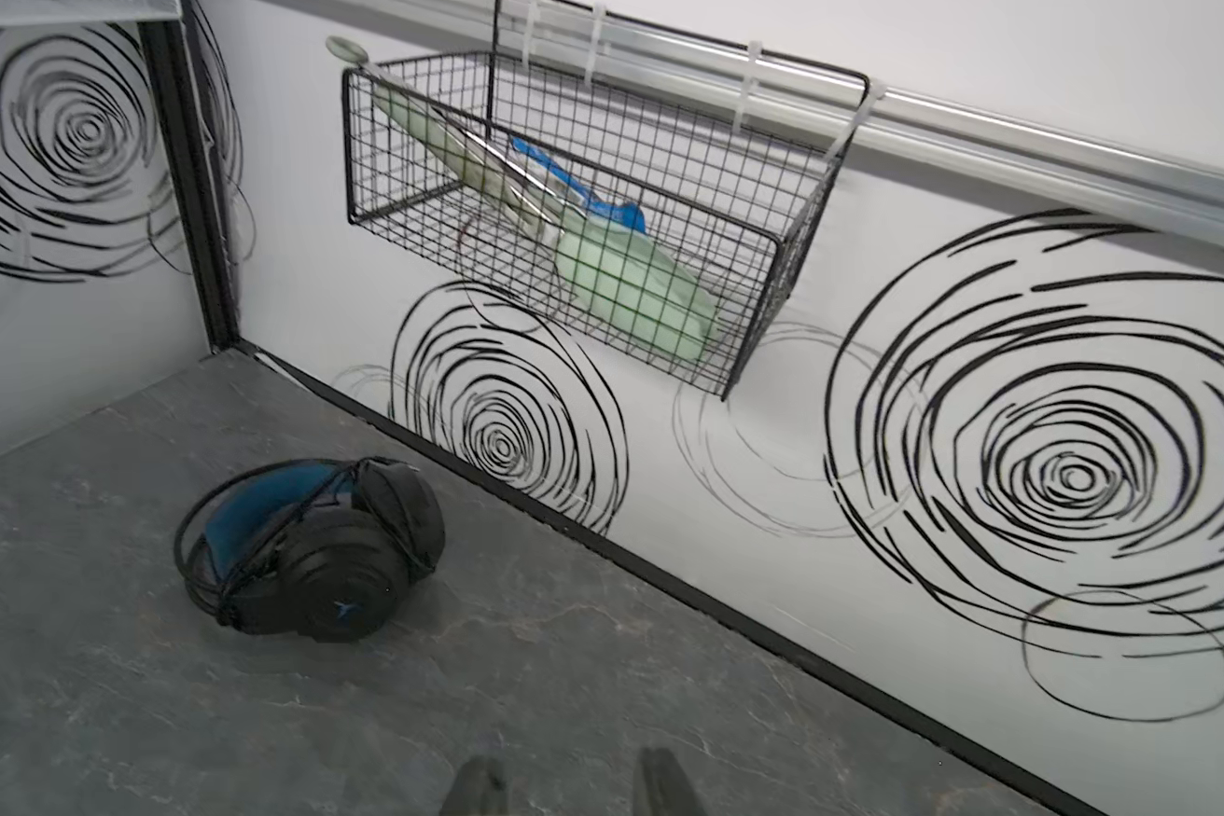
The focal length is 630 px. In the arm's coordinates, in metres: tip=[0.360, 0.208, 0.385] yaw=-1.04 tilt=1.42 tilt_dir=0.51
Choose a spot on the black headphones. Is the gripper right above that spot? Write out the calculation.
Black headphones: pixel (311, 552)
Going straight down, the gripper lands: below the picture
Error right in the picture ≈ -0.149 m
Error up in the picture ≈ 0.282 m
Picture right, in the arm's axes = (cos(yaw), sin(yaw)) = (cos(-1.04), sin(-1.04)) = (0.506, -0.862)
Picture up, in the arm's axes = (-sin(yaw), cos(yaw)) = (0.862, 0.506)
Move = error right · picture right + error up · picture up = -0.149 · (0.506, -0.862) + 0.282 · (0.862, 0.506) = (0.168, 0.271) m
New position = tip + move = (0.360, 0.208) + (0.168, 0.271) = (0.528, 0.479) m
Distance to move = √(0.168² + 0.271²) = 0.319 m
Lined up (within 0.02 m)? 0.319 ≥ 0.02, so no
